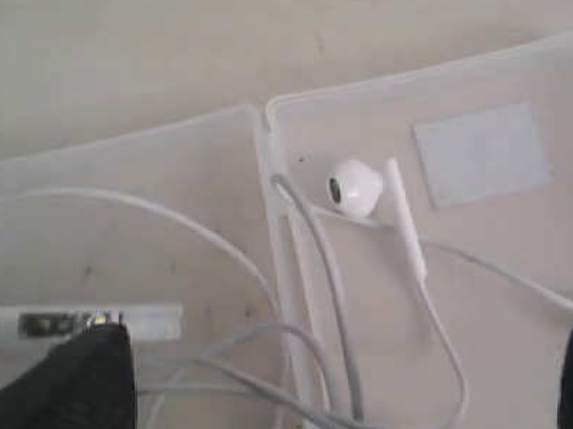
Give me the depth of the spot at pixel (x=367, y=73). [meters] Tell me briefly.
Depth: 0.198 meters.
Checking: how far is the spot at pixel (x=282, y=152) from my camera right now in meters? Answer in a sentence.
It's 0.193 meters away.
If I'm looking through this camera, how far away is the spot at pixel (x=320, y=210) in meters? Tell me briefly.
Around 0.187 meters.
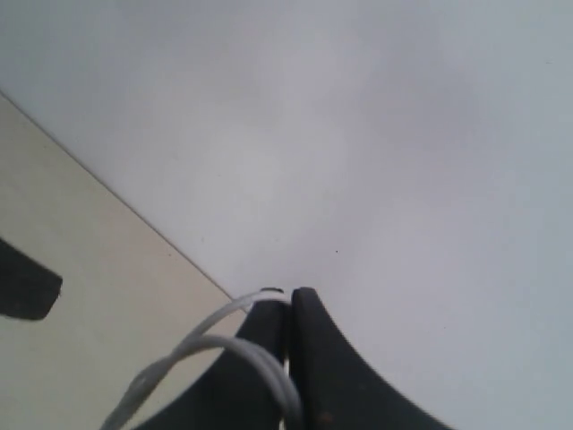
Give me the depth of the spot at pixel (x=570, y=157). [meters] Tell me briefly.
Depth: 0.330 meters.
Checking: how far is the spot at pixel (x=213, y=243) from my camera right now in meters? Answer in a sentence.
It's 0.571 meters away.
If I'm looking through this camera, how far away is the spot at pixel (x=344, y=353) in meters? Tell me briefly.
Around 0.084 meters.
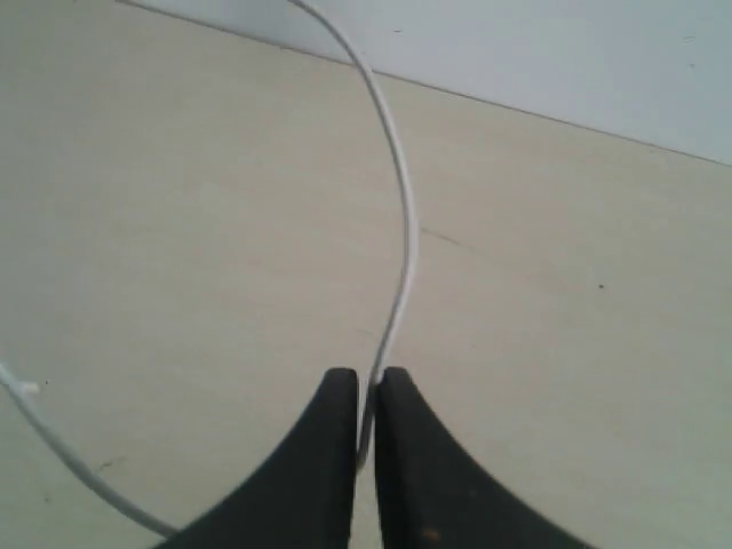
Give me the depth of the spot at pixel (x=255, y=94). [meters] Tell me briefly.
Depth: 0.452 meters.
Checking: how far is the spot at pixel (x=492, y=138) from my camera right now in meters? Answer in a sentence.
It's 0.450 meters away.
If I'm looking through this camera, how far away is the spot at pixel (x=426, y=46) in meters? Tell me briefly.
Around 0.440 meters.
